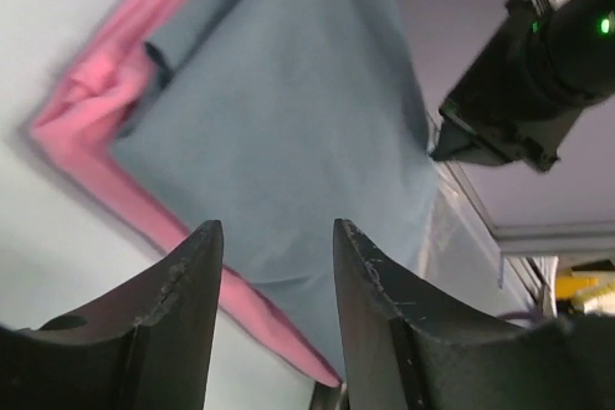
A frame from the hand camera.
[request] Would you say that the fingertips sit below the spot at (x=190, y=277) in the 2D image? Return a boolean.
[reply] False.
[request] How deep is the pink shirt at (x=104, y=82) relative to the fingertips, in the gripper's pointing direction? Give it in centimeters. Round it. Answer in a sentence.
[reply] The pink shirt at (x=104, y=82) lies ahead of the gripper tips, along the gripper axis, by 7 cm.
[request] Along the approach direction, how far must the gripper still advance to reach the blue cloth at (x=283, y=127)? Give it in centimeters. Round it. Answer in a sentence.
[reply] Along the gripper's pointing direction, the blue cloth at (x=283, y=127) lies ahead of the fingertips by 9 cm.
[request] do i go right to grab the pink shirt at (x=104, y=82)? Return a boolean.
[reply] False
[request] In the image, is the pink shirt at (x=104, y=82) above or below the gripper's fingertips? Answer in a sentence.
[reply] The pink shirt at (x=104, y=82) appears above the gripper's fingertips in the image.
